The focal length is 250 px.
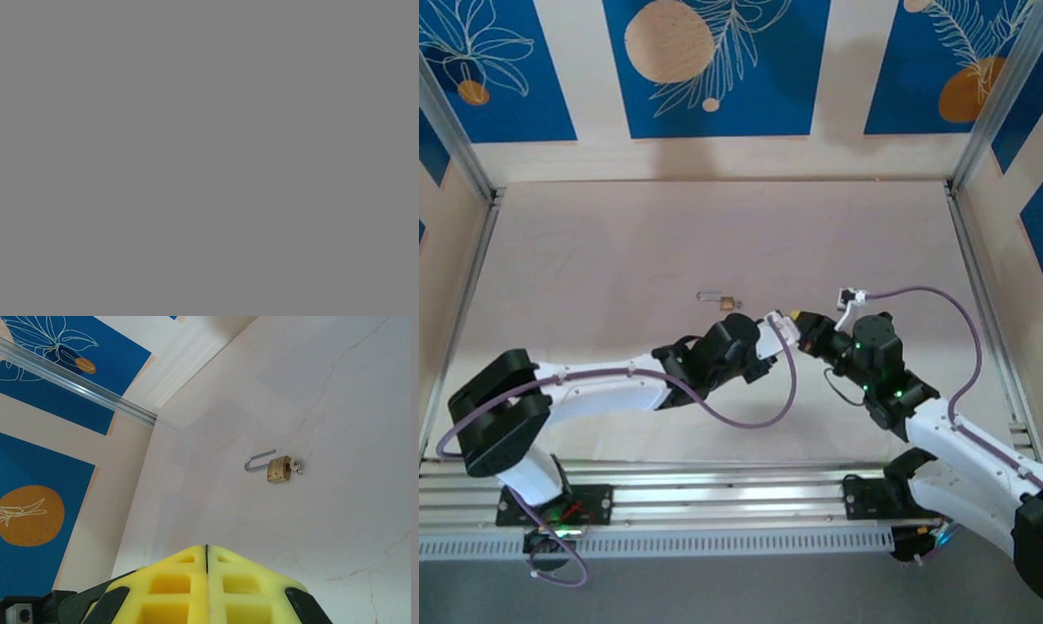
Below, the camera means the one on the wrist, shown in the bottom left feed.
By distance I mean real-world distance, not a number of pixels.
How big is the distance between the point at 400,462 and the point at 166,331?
56.9 centimetres

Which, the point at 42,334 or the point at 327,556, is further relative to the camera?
the point at 42,334

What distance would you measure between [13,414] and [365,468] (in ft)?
2.759

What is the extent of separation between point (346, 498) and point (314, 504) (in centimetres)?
3.3

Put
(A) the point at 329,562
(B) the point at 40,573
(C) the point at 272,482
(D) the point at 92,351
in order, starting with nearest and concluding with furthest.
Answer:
(A) the point at 329,562, (C) the point at 272,482, (B) the point at 40,573, (D) the point at 92,351

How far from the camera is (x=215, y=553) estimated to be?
0.085 m

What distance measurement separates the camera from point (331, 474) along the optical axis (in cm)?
25.4

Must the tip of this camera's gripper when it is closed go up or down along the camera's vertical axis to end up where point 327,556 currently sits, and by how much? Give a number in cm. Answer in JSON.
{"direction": "down", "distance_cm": 4.5}

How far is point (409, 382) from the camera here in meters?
0.223

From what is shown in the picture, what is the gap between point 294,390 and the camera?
1.128 ft

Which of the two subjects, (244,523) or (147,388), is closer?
(244,523)

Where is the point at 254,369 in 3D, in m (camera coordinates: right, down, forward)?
(0.091, -0.181, 0.453)

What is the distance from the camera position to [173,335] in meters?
0.608

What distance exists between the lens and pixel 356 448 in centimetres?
24.3

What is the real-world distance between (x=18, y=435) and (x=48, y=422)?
0.084 m

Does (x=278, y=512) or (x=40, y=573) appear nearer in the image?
(x=278, y=512)

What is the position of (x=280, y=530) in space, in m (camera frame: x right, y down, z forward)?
(0.086, 0.067, 0.281)

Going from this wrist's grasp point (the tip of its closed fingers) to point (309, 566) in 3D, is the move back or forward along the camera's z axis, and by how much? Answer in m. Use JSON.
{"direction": "forward", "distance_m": 0.146}

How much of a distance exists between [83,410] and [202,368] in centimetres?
41.0

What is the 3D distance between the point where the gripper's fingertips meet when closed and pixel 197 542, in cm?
32.6

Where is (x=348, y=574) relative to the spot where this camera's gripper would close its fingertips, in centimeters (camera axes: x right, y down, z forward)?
(11.9, 5.4, 11.5)

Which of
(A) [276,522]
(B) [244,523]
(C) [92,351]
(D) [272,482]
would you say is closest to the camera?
(A) [276,522]

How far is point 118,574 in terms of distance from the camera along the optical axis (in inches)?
25.78

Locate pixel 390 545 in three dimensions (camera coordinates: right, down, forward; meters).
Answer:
(0.143, 0.058, 0.192)

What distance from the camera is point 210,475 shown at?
1.469ft

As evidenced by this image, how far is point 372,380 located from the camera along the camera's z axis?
0.834ft

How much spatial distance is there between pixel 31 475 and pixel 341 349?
764 millimetres
